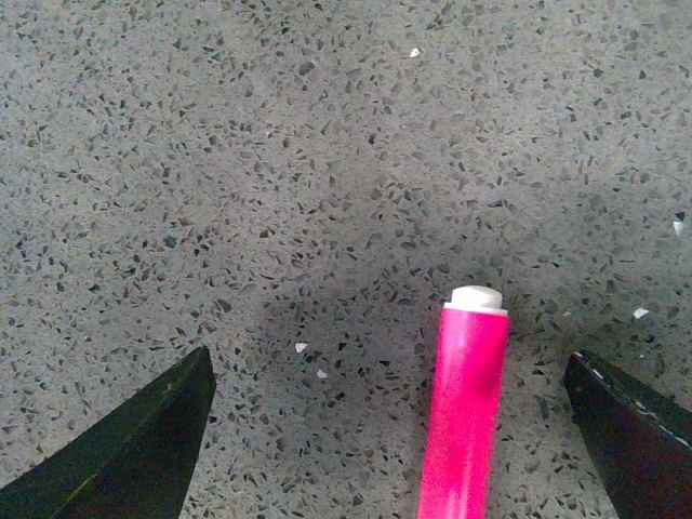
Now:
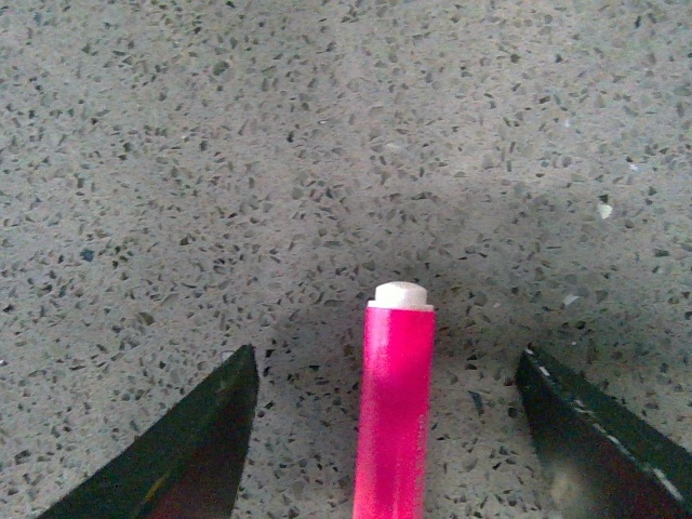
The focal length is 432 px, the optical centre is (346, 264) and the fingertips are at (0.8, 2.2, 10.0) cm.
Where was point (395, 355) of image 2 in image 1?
[470, 356]
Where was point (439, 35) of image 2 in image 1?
[523, 46]
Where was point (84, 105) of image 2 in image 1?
[173, 98]
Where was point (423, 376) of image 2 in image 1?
[496, 379]
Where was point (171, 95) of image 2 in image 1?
[256, 92]
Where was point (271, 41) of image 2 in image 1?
[357, 44]
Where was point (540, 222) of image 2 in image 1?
[614, 235]
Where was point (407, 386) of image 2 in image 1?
[480, 387]
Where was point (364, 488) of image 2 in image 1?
[432, 482]
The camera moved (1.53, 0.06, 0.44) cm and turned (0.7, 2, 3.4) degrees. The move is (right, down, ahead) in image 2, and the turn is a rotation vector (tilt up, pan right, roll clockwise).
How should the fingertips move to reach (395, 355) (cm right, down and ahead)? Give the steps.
In image 1: (470, 356)
Lens distortion: small
With the camera's turn undone = (470, 356) rotated by (-0.7, -2, -3.4) degrees = (459, 354)
Shift in x = 459 − 395 = 64 px
Pixels from centre = 459 − 346 = 113 px
Depth = (focal length × move right − pixels from centre × move ahead) / shift = (432 × 1.53 − 113 × 0.44) / 64 = (660.96 − 49.72) / 64 = 611.24 / 64 = 9.6 cm
Right of the camera = (x − centre x) × depth / focal length = (395 − 346) × 9.6 / 432 = 1.1 cm
Down from the camera = (y − centre y) × depth / focal length = (355 − 264) × 9.6 / 432 = 2.0 cm
Offset = (right, down, depth) − fingertips = (1.1, 2.0, 9.6) − (0.8, 2.2, 10.0) = (0.3, -0.2, -0.4) cm
If I closed now, would that point be between the fingertips? yes
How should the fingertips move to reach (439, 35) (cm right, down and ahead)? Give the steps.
In image 1: (523, 46)
Lens distortion: small
With the camera's turn undone = (523, 46) rotated by (-0.7, -2, -3.4) degrees = (492, 46)
Shift in x = 492 − 439 = 53 px
Pixels from centre = 492 − 346 = 146 px
Depth = (focal length × move right − pixels from centre × move ahead) / shift = (432 × 1.53 − 146 × 0.44) / 53 = (660.96 − 64.24) / 53 = 596.72 / 53 = 11.3 cm
Right of the camera = (x − centre x) × depth / focal length = (439 − 346) × 11.3 / 432 = 2.4 cm
Down from the camera = (y − centre y) × depth / focal length = (35 − 264) × 11.3 / 432 = -6.0 cm
Offset = (right, down, depth) − fingertips = (2.4, -6.0, 11.3) − (0.8, 2.2, 10.0) = (1.6, -8.2, 1.3) cm
If I closed now, would that point be between the fingertips? no
